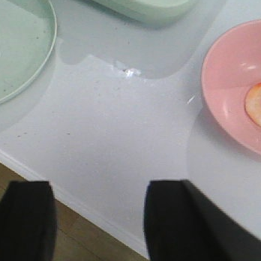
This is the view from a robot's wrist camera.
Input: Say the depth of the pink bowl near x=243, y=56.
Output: 360 millimetres
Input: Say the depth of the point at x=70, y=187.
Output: 337 millimetres
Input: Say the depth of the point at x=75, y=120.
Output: 362 millimetres
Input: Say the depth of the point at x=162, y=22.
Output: 373 millimetres
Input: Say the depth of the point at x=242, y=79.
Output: 370 millimetres
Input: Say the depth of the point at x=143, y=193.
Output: 340 millimetres
